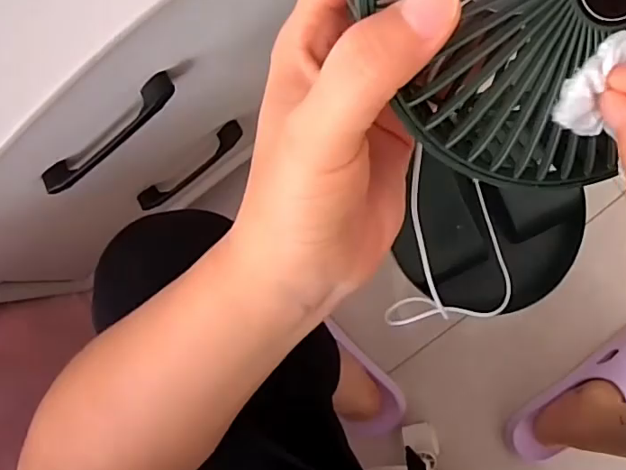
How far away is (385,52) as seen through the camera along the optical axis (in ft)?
0.438

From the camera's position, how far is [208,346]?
8.18 inches

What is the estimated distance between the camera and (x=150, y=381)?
221 mm

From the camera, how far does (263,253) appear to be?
0.184 metres

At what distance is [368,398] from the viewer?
0.656 metres

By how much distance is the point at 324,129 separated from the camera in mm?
150

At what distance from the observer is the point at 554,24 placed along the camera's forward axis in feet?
0.485

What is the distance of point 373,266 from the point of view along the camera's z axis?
0.674ft

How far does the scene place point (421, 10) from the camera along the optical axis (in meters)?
0.131
